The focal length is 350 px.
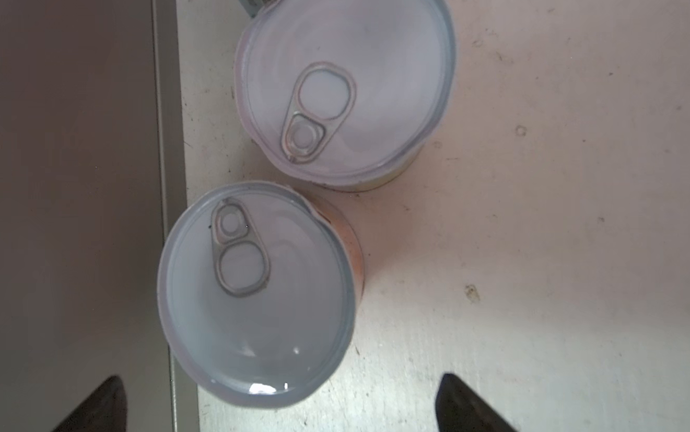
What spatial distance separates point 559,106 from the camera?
17.0cm

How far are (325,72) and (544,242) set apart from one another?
118 mm

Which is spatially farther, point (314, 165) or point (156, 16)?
point (156, 16)

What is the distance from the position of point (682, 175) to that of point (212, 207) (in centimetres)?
18.4

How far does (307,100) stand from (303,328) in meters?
0.074

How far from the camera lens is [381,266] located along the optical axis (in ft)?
0.587

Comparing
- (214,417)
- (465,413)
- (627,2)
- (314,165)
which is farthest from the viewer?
(214,417)

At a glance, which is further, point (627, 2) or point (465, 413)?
point (627, 2)

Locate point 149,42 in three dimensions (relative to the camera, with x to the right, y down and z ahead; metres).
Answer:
(-0.105, -0.088, 0.168)

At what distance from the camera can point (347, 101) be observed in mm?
120

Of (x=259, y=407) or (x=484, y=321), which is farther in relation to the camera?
(x=484, y=321)

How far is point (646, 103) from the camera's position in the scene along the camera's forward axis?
168mm

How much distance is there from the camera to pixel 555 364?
17.3 cm

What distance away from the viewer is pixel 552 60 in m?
0.170

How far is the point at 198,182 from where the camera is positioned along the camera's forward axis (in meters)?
0.188

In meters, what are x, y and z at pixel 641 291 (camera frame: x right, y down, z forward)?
(0.115, 0.027, 0.169)

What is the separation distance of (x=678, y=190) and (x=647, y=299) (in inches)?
1.66

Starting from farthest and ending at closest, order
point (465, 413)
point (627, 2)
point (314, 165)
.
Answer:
point (627, 2) → point (314, 165) → point (465, 413)

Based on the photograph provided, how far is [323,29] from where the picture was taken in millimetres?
119

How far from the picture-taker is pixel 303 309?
0.404ft

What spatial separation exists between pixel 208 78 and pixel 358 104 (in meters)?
0.113

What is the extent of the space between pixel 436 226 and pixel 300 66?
0.314 feet

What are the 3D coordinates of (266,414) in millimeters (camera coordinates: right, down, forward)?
(-43, 98, 187)
